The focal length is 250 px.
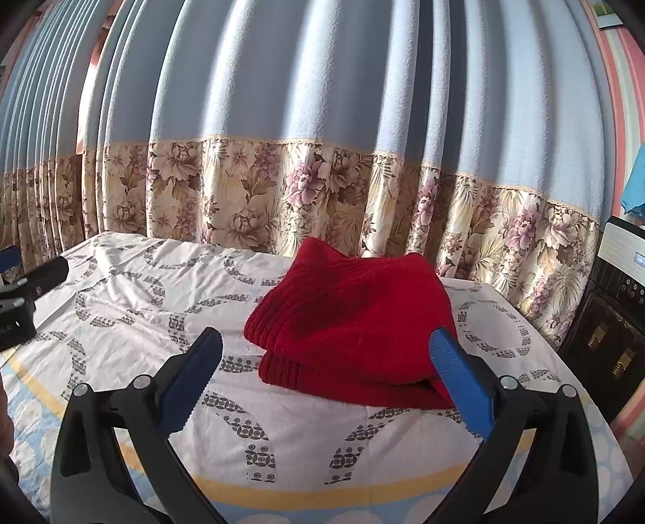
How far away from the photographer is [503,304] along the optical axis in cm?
42.8

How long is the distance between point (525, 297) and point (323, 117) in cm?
69.0

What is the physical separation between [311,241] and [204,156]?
1.496 ft

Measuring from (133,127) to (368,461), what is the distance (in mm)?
952

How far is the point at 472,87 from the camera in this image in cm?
45.1

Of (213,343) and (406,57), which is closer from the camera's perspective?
(213,343)

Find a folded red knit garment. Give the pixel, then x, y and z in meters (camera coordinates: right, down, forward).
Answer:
(352, 329), at (0.029, 0.064, 0.235)

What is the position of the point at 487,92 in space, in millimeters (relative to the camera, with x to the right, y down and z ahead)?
(427, -439, 441)

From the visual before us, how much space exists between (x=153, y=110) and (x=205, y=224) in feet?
1.46

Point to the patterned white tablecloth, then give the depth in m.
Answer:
[130, 292], 0.304 m

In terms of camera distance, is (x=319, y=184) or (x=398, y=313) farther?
(x=319, y=184)

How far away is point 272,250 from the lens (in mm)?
717

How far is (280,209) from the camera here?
651 millimetres

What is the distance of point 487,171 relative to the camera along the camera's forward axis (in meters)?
0.55

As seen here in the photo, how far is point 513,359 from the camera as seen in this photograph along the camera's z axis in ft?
0.89

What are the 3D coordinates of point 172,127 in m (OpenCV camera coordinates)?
(-0.440, -0.392, 0.568)

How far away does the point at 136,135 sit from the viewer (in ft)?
1.88

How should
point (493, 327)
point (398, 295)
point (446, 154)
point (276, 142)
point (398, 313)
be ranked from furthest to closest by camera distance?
1. point (276, 142)
2. point (446, 154)
3. point (493, 327)
4. point (398, 295)
5. point (398, 313)

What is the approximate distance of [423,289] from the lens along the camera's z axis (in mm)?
288
